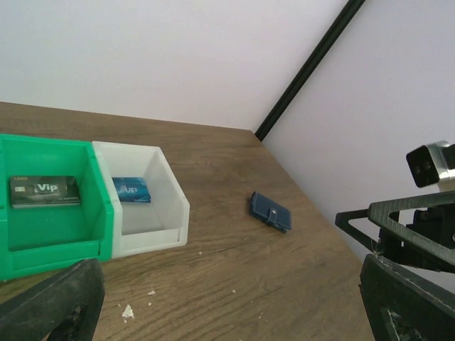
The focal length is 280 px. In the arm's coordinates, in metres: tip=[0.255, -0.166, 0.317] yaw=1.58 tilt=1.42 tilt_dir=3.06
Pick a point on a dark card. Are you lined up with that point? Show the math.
Dark card: pixel (44, 191)
Spot straight below the gripper: below the image
Error right in the image ≈ -0.158 m
Error up in the image ≈ 0.263 m
Image right, in the arm's axes = (cos(yaw), sin(yaw)) = (cos(1.58), sin(1.58)) = (-0.009, 1.000)
Image up, in the arm's axes = (-sin(yaw), cos(yaw)) = (-1.000, -0.009)
Move = error right × image right + error up × image up = -0.158 × (-0.009, 1.000) + 0.263 × (-1.000, -0.009) = (-0.262, -0.160) m
Target = tip + move = (0.255, -0.166) + (-0.262, -0.160) = (-0.007, -0.326) m
Distance to move = √((-0.262)² + (-0.160)²) = 0.307 m
Lined up (within 0.02 m)? 0.307 ≥ 0.02, so no
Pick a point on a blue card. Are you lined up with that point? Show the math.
Blue card: pixel (131, 190)
Spot straight below the gripper: below the image
Error right in the image ≈ -0.044 m
Error up in the image ≈ 0.336 m
Image right, in the arm's axes = (cos(yaw), sin(yaw)) = (cos(1.58), sin(1.58)) = (-0.009, 1.000)
Image up, in the arm's axes = (-sin(yaw), cos(yaw)) = (-1.000, -0.009)
Move = error right × image right + error up × image up = -0.044 × (-0.009, 1.000) + 0.336 × (-1.000, -0.009) = (-0.336, -0.047) m
Target = tip + move = (0.255, -0.166) + (-0.336, -0.047) = (-0.081, -0.213) m
Distance to move = √((-0.336)² + (-0.047)²) = 0.339 m
Lined up (within 0.02 m)? 0.339 ≥ 0.02, so no
